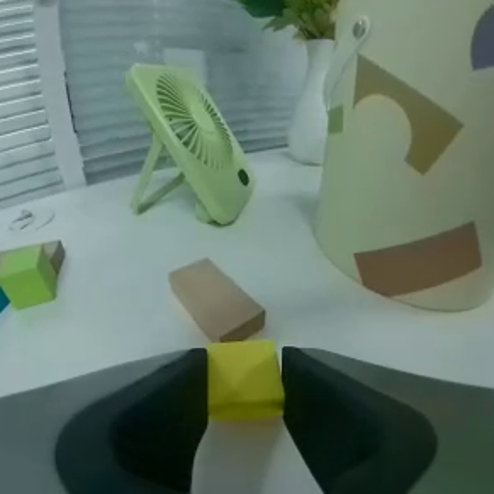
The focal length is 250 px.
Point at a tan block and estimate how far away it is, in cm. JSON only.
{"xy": [216, 299], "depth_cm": 14.2}
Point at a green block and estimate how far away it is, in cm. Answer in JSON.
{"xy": [22, 275], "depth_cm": 13.1}
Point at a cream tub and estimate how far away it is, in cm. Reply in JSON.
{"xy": [440, 140], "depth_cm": 10.6}
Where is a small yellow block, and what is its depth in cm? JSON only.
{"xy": [243, 381], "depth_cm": 9.7}
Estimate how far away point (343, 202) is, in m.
0.170
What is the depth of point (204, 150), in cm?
23.5
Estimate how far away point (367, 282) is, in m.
0.166
